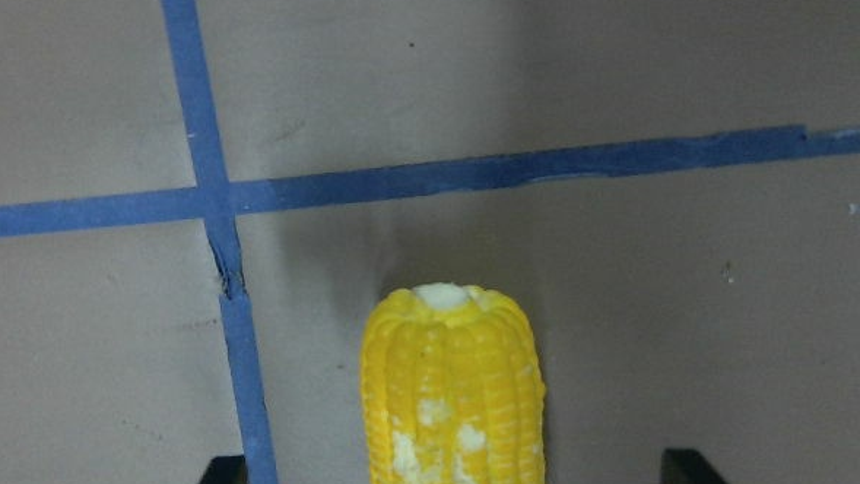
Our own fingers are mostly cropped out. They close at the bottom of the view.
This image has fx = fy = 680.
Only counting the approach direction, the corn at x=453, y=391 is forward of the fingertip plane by 0.4 in.
